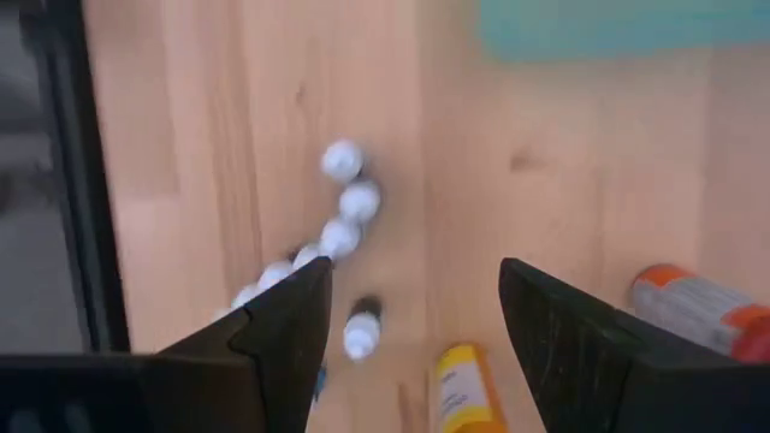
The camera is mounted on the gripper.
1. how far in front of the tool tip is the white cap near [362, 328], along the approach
It's 6.2 cm.
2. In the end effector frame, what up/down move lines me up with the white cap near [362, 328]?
I'd say 6.1 cm down.
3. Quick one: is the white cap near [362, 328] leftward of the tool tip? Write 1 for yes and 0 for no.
1
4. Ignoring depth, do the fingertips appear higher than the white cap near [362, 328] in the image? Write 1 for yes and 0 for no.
1.
